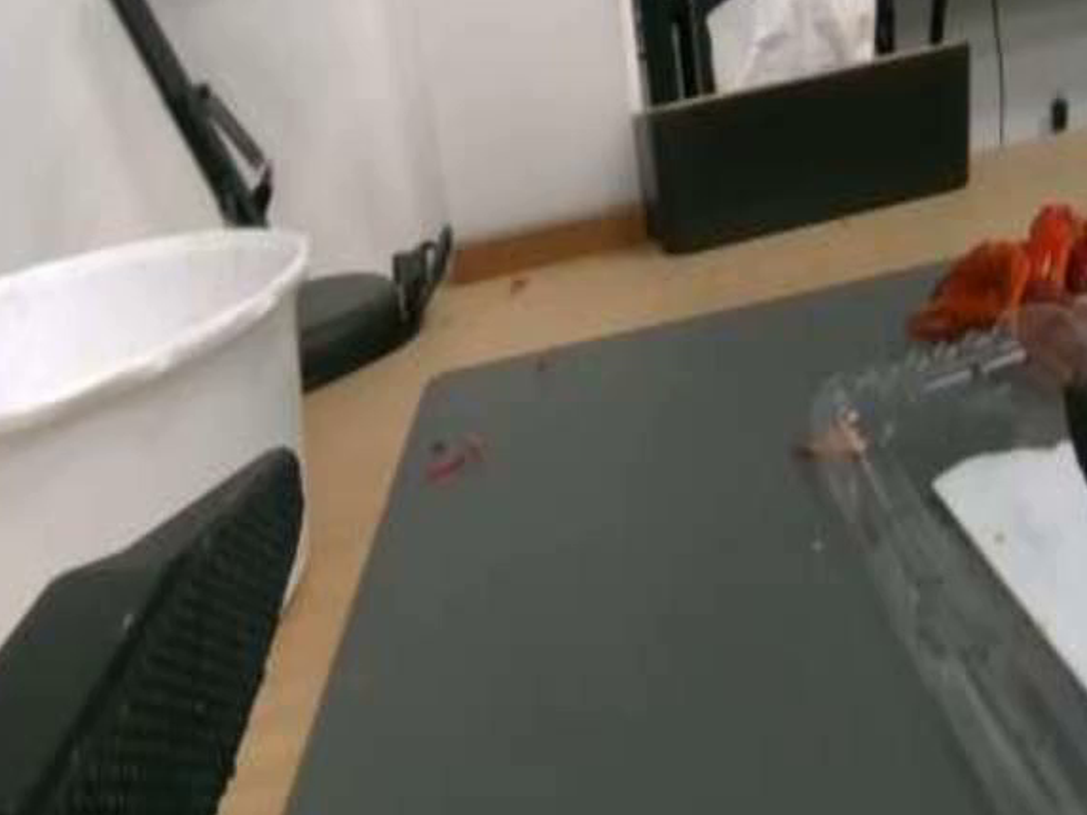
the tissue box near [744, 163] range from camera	64.9 centimetres
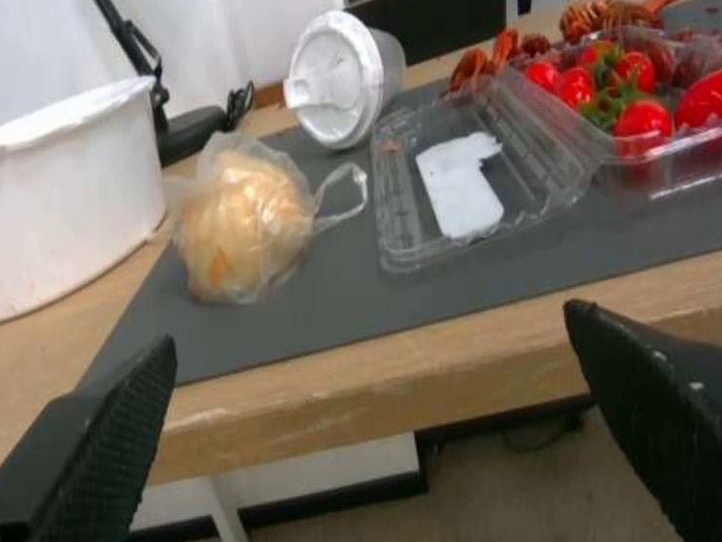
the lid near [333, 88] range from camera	41.2 centimetres
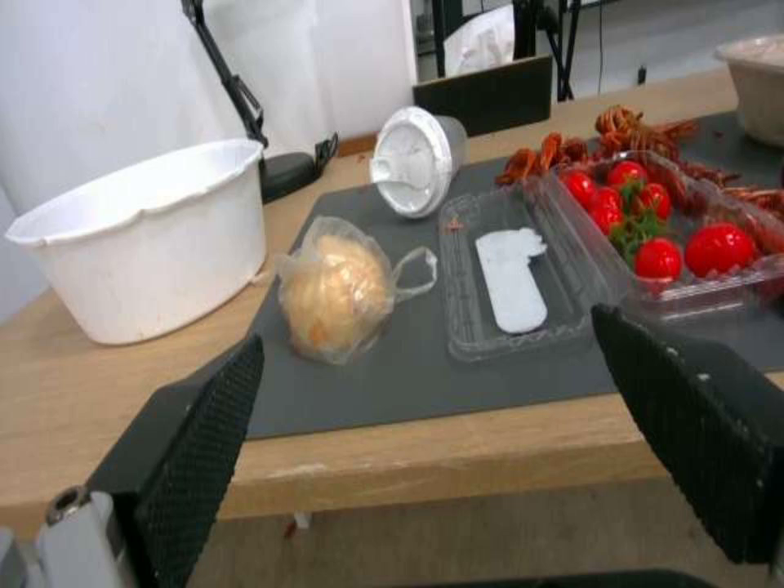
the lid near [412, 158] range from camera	42.2 centimetres
